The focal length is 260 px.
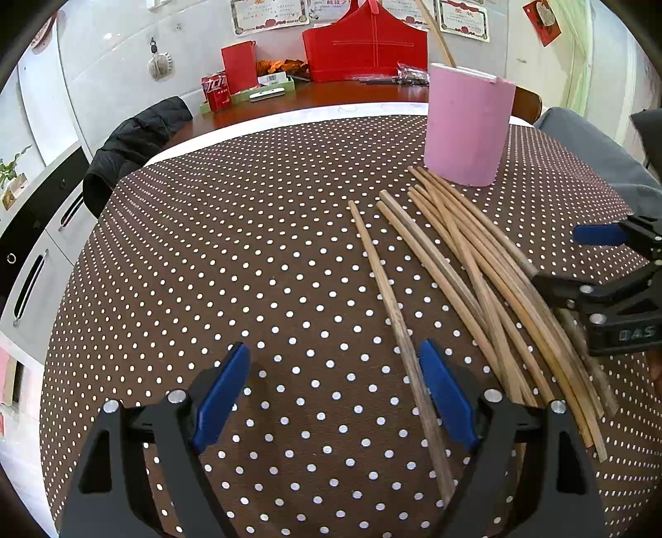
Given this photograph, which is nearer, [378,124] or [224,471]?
[224,471]

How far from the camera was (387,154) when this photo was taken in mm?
248

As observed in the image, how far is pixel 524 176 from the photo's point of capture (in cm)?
22.1

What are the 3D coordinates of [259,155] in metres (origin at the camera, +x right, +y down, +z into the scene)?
(-0.088, -0.145, 0.272)

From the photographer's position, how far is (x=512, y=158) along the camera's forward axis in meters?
0.25

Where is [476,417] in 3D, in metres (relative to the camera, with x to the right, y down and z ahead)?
(0.044, 0.044, 0.061)

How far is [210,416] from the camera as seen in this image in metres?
0.07

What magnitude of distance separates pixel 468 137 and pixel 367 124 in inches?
7.34

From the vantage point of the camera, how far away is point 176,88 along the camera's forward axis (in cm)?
64.9

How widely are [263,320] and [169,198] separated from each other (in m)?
0.21

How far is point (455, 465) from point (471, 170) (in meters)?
0.23

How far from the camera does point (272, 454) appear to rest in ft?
0.31

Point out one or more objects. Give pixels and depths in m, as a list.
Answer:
- pink cylindrical holder [467,123]: 0.162 m
- counter [257,265]: 0.164 m
- dark jacket [132,145]: 0.401 m

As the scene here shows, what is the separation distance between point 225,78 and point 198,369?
719 mm

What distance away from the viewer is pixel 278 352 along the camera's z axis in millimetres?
127

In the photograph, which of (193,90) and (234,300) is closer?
(234,300)

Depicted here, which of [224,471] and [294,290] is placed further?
[294,290]

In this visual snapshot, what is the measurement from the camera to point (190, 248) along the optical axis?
18.2cm
